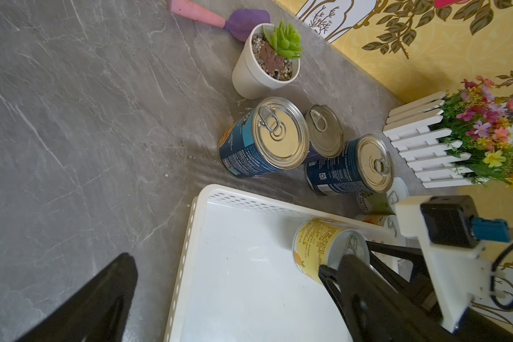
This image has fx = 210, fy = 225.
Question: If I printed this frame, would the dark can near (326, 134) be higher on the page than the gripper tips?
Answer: yes

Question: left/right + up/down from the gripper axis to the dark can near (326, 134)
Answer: 132 mm right, 36 mm down

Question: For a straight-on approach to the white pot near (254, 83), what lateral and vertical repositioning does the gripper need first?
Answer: 33 mm right, 18 mm up

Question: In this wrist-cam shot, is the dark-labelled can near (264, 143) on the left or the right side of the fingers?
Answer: right

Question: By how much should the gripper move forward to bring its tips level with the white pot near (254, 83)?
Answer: 272 mm

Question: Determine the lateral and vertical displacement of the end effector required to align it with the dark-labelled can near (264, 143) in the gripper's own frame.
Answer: 37 mm right, 23 mm down

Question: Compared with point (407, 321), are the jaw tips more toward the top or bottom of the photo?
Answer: top

